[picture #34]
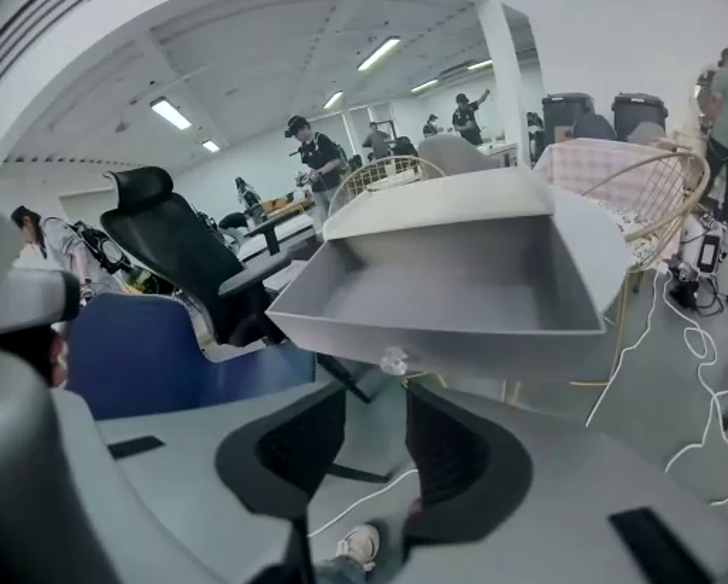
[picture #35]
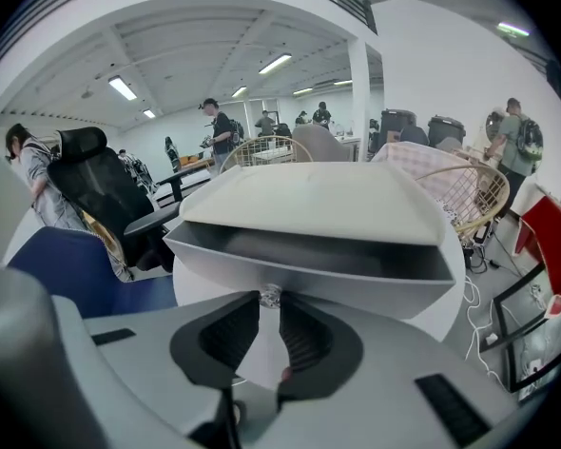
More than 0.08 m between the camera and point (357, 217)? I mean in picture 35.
yes
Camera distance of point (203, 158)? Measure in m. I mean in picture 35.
5.275 m
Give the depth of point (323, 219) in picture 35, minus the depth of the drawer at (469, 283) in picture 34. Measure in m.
-0.089 m
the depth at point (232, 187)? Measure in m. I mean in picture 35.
0.161 m
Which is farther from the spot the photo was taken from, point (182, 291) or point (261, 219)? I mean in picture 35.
point (182, 291)
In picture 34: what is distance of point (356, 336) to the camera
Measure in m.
0.153 m
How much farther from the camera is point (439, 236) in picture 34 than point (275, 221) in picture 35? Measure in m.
0.091 m
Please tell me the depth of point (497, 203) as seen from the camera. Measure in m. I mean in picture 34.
0.167 m
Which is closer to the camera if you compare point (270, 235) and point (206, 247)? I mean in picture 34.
point (206, 247)
